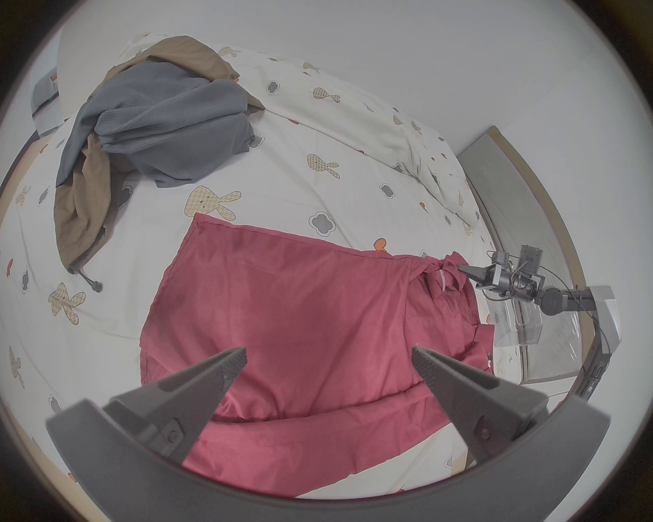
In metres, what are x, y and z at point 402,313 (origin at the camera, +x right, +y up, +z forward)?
(0.128, -0.087, 0.277)

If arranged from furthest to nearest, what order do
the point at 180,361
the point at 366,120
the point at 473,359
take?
the point at 366,120 > the point at 473,359 > the point at 180,361

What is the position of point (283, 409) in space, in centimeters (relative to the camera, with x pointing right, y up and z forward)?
(-4.7, -16.3, 15.7)

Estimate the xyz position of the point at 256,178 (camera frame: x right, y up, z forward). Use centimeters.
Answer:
(-11.8, 14.1, 27.1)

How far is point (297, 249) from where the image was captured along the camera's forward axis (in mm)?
238

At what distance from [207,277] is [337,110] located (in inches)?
20.25

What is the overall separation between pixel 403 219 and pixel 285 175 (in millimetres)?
284

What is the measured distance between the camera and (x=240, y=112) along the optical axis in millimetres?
212

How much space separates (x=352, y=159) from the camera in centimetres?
41.6

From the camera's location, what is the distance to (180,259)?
6.99 inches

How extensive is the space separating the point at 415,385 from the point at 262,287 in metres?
0.28

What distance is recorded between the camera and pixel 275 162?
0.30 meters

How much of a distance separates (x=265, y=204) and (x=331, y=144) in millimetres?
285

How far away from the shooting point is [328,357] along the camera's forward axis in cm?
19.8

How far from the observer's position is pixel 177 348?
13.0 cm

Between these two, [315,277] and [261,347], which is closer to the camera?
[261,347]

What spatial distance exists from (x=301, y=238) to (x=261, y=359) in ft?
0.53

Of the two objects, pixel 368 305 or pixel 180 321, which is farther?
pixel 368 305

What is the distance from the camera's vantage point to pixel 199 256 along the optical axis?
0.19 m

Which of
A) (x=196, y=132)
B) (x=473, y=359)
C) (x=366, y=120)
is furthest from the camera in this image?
(x=366, y=120)

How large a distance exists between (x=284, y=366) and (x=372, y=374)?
0.391 ft

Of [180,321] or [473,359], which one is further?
[473,359]

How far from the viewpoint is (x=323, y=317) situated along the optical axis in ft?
0.72
